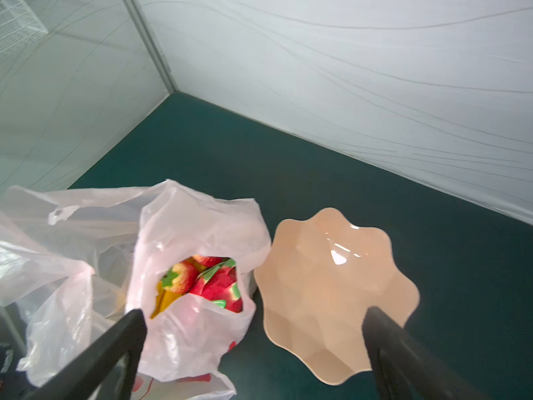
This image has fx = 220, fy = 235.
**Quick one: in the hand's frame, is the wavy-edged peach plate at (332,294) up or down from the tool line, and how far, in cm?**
The gripper should go 25.0 cm down.

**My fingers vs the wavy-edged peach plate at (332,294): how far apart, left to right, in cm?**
Maybe 15.7 cm to the right.

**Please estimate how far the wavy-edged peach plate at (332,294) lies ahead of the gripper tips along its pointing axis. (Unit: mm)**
The wavy-edged peach plate at (332,294): 240 mm.

